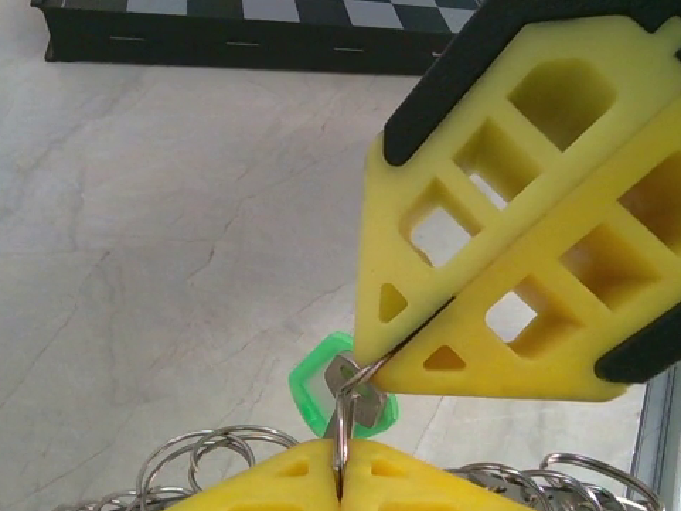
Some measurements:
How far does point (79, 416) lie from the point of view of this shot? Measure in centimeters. 23.5 cm
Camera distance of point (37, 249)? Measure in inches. 11.3 in
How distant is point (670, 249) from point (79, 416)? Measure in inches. 9.3 in
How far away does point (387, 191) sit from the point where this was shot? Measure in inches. 3.3 in
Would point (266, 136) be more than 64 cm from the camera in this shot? no
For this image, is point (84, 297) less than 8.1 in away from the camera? no
